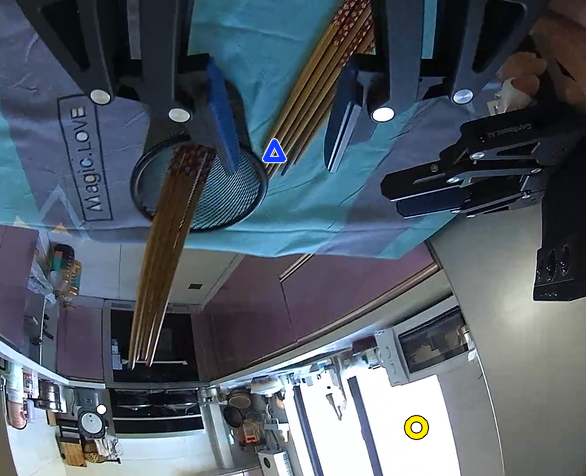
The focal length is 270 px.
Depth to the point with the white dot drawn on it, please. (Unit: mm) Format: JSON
{"estimate_mm": 1605}

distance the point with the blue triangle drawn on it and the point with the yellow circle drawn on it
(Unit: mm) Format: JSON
{"estimate_mm": 1731}

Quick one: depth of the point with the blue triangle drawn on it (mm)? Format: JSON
{"estimate_mm": 265}

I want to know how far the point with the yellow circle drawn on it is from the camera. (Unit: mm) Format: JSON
{"estimate_mm": 1214}

